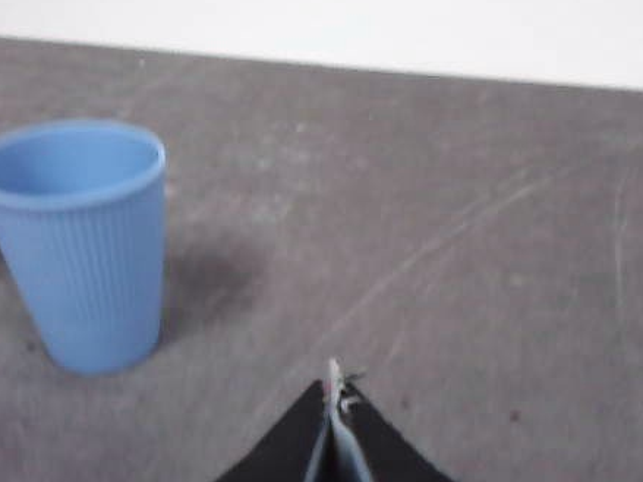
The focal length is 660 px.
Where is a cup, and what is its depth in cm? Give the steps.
Location: (93, 178)
Opposite edges: (65, 122), (65, 366)
Span in pixels = 366 - 122 = 244 px
True span ≈ 11.9 cm
Depth = focal length · true span / span in pixels = 660 · 11.9 / 244 = 32.2 cm
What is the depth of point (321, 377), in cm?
33.5
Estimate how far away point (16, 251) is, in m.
0.281
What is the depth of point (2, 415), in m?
0.307
